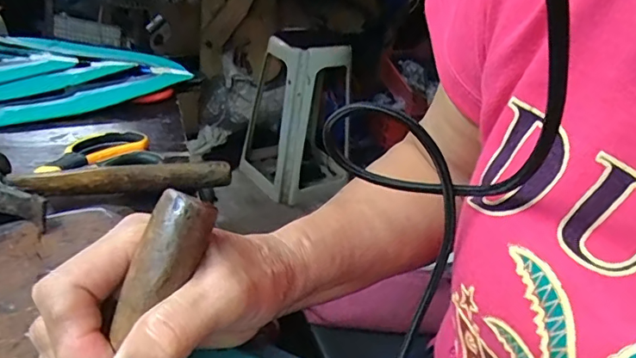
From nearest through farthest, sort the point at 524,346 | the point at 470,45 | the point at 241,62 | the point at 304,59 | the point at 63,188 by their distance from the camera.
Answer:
the point at 524,346, the point at 470,45, the point at 63,188, the point at 304,59, the point at 241,62

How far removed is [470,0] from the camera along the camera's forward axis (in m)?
0.272

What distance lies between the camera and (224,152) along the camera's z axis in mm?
1937

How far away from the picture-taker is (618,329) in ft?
0.544

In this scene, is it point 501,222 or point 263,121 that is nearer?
point 501,222

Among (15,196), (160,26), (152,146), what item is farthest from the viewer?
(160,26)

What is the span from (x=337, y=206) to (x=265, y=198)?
1.620 metres

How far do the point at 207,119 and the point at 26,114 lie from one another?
1.536 m

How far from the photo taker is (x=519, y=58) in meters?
0.225

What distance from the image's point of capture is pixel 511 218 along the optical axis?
0.691 feet

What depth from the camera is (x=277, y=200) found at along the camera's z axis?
181.4 centimetres

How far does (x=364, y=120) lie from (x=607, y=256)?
1934 mm

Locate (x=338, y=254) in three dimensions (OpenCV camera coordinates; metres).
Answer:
(0.012, 0.043, 0.286)

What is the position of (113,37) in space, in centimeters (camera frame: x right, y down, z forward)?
(-83.4, -57.8, 205.1)

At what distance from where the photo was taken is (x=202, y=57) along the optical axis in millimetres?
1885

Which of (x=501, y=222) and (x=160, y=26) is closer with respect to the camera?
(x=501, y=222)

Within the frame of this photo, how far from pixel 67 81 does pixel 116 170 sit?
0.811 feet

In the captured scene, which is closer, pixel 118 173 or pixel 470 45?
pixel 470 45

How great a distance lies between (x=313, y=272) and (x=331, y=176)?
171.4 cm

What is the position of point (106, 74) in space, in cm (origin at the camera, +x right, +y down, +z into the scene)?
(-25.2, -12.5, 59.8)

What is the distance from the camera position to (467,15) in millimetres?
273

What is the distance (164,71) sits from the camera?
63.1 cm
